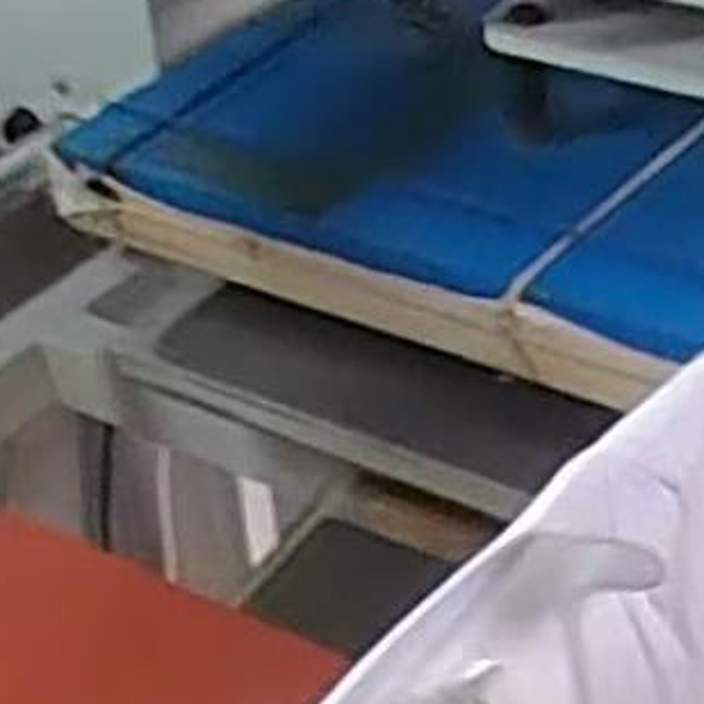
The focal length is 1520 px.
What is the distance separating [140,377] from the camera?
3.059 feet

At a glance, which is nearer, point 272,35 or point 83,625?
point 83,625

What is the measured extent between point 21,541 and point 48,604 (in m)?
0.038

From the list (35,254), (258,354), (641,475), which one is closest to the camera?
(641,475)

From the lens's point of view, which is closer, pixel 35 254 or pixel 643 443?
pixel 643 443

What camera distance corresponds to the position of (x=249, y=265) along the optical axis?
2.602ft

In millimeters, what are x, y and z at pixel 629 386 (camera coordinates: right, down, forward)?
(126, 16, 683)

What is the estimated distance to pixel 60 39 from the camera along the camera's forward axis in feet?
3.087

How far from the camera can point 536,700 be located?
358 millimetres

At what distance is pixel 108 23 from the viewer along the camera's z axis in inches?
36.79

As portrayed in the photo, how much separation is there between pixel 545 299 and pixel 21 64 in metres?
0.440

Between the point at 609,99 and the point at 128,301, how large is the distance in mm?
462

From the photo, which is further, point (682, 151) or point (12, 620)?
point (682, 151)

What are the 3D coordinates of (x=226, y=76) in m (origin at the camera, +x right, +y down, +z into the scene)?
(-0.071, -0.156, 0.868)

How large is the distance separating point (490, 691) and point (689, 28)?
449 millimetres

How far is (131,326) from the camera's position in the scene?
1098 millimetres

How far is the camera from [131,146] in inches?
32.34

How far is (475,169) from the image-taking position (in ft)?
2.524

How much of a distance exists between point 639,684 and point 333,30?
0.575 m

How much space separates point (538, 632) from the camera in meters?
0.363

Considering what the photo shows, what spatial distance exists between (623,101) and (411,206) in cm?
13.3

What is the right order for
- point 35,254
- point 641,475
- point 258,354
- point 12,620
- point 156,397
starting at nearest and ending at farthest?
point 641,475 → point 12,620 → point 258,354 → point 156,397 → point 35,254

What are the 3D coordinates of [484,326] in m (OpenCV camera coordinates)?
(0.062, -0.012, 0.706)
